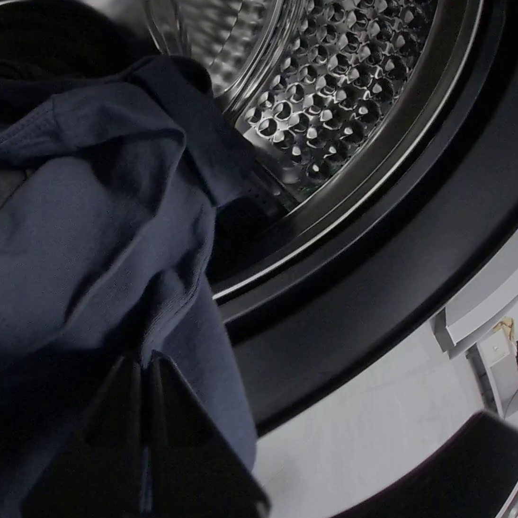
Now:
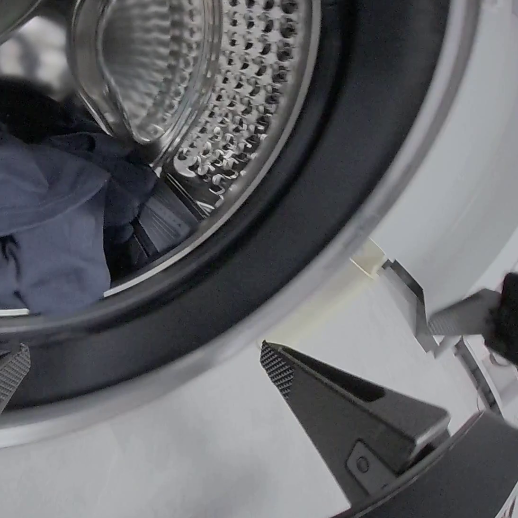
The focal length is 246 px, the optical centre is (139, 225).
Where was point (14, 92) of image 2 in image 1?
[53, 17]
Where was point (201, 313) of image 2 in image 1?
[332, 332]
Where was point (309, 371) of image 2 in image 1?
on the gripper
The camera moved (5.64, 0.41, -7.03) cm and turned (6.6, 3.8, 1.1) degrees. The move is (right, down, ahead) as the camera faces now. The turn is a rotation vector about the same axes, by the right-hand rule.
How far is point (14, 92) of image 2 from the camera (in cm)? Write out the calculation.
In image 1: (53, 17)
Lens distortion: too large to triangulate
Depth ≈ 22.9 cm
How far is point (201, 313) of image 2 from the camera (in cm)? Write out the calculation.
In image 1: (332, 332)
Lens distortion: too large to triangulate
Depth ≈ 18.1 cm
